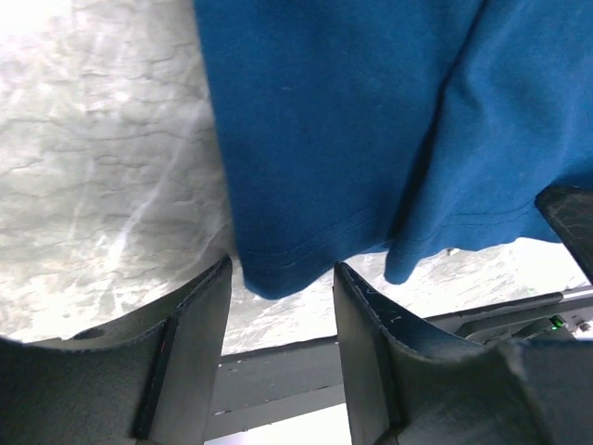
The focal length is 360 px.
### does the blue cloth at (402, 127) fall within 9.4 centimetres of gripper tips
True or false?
True.

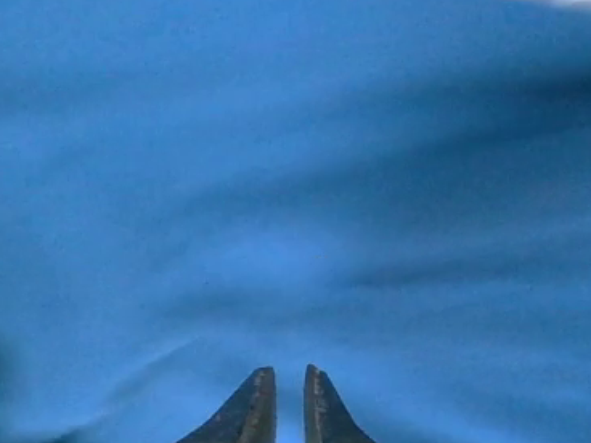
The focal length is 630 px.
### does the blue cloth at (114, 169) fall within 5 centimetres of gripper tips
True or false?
False.

